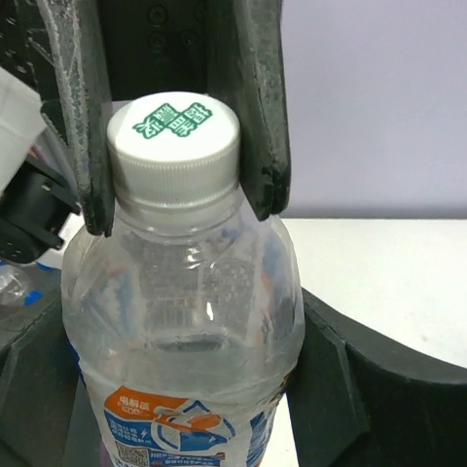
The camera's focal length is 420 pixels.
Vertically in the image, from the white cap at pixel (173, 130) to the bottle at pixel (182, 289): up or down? Down.
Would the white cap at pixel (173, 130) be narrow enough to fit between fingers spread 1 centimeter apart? No.
